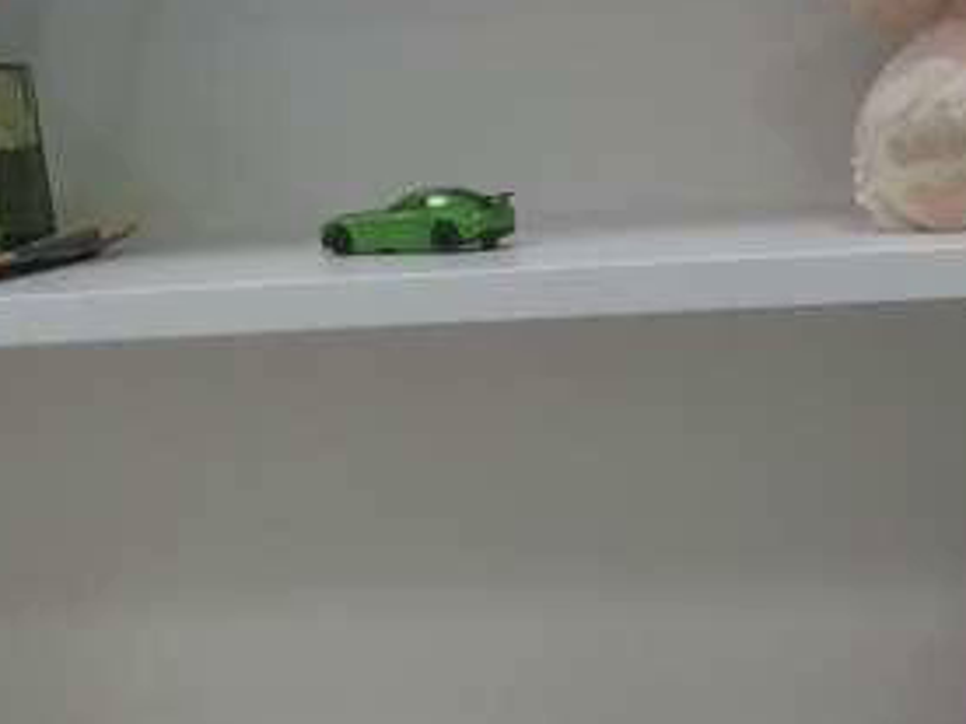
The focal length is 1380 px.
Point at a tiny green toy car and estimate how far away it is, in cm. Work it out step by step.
Position in the image: (435, 218)
Edge pixels: (326, 226), (511, 216)
Apparent span = √((511 − 326)² + (226 − 216)²) = 185 px
Actual span ≈ 7.7 cm
Depth = focal length × actual span ÷ apparent span = 1380 × 7.7 ÷ 185 = 57.4 cm
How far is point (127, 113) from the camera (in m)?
0.71
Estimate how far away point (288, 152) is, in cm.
71.3
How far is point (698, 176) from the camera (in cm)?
70.0
